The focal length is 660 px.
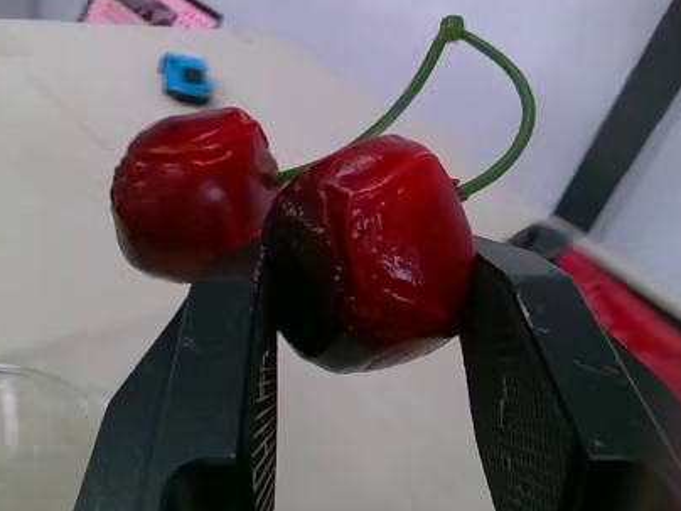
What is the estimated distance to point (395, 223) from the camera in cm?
8.4

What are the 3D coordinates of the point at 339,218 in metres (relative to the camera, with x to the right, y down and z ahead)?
(0.000, -0.005, 0.083)

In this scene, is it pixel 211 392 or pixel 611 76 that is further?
pixel 611 76

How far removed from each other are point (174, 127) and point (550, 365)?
0.218 feet

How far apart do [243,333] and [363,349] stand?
2.3 cm

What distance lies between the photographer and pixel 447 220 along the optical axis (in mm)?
88

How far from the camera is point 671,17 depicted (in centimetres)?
68.4

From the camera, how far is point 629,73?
75.1cm

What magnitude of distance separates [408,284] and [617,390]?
0.028 metres

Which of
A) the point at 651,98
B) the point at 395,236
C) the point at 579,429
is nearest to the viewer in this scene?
the point at 579,429

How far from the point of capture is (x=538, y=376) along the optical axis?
0.067 m

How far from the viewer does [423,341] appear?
89 mm

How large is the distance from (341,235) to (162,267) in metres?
0.038

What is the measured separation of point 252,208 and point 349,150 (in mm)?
21

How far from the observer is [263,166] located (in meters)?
0.108

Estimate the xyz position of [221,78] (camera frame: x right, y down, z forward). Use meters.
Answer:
(-0.126, -0.187, 0.685)

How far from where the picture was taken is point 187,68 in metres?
0.618

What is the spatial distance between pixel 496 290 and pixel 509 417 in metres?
0.014

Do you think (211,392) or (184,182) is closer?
(211,392)

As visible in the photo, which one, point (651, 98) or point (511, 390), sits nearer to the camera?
point (511, 390)

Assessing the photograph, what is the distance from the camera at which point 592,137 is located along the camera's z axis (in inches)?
31.07

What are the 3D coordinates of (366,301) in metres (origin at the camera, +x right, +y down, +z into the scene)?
(0.003, 0.006, 0.084)

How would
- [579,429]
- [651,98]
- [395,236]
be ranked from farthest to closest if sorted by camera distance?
[651,98], [395,236], [579,429]
